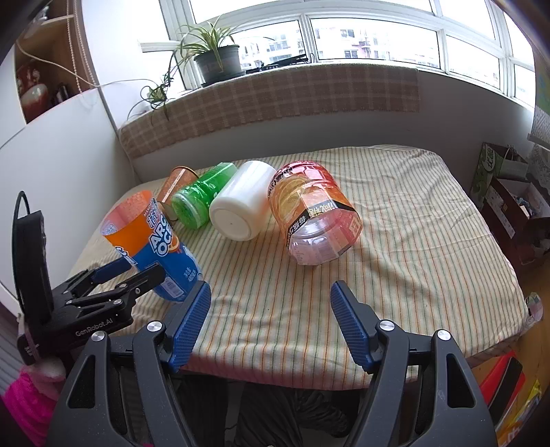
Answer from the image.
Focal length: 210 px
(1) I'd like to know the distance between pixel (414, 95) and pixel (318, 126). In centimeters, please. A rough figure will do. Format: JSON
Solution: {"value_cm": 29}
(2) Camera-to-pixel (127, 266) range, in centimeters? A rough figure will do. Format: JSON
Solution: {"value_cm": 22}
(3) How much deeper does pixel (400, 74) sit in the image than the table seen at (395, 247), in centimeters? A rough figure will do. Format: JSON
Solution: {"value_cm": 12}
